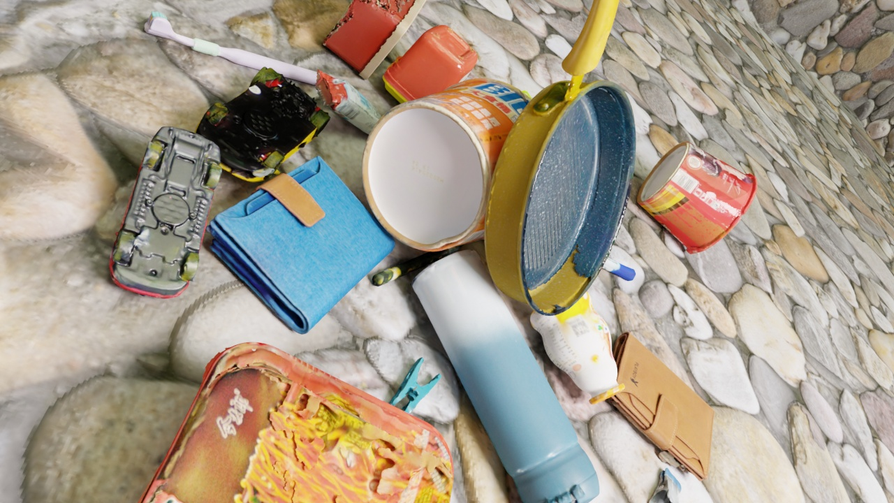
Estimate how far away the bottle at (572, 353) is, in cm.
60.5
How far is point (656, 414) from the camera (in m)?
0.645
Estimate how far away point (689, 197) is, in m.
0.859
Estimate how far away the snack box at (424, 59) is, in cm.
70.5
